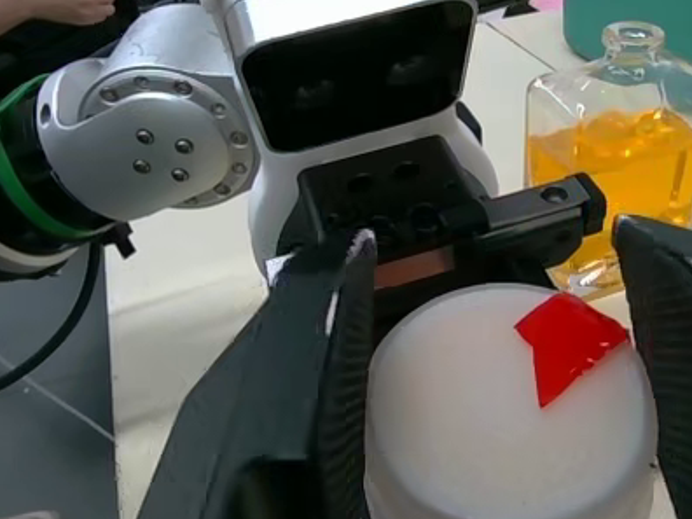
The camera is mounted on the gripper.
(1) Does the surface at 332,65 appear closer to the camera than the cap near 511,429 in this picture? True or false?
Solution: False
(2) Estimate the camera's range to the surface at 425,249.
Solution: About 13.3 centimetres
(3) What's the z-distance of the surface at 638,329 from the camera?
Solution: About 9.4 centimetres
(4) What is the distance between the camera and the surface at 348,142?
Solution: About 13.7 centimetres
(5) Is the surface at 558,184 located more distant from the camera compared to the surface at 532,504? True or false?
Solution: True
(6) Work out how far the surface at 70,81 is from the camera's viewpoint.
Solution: About 22.5 centimetres
